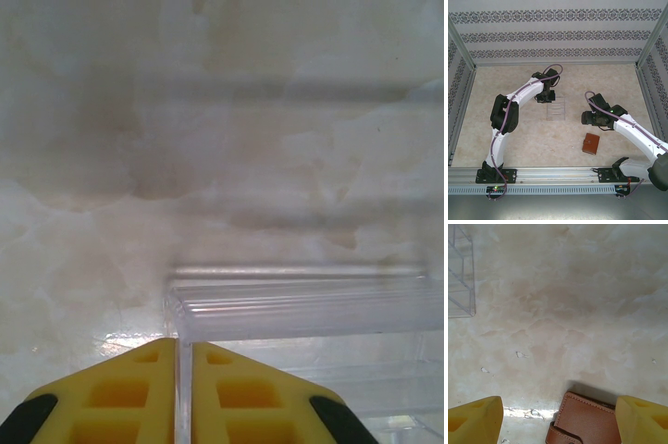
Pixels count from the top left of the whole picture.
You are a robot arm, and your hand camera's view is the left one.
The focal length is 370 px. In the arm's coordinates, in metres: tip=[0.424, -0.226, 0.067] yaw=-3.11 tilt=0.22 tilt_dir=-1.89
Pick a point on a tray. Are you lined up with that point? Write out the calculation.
Tray: at (307, 310)
Where the gripper would land: (174, 280)
Offset right in the image ~ 0.055 m
Offset up in the image ~ -0.014 m
Image right, in the arm's axes = (cos(yaw), sin(yaw)) = (cos(-3.11), sin(-3.11)) = (-1.000, -0.032)
Image up, in the arm's axes = (-sin(yaw), cos(yaw)) = (0.032, -1.000)
Move = offset right * image right + offset up * image up = 0.055 * (-1.000, -0.032) + (-0.014) * (0.032, -1.000) = (-0.055, 0.012) m
Goal = tip + move = (0.424, -0.226) + (-0.055, 0.012) = (0.369, -0.214) m
Distance to move = sqrt((-0.055)**2 + 0.012**2) = 0.056 m
Lined up (within 0.02 m)? 0.056 >= 0.02, so no
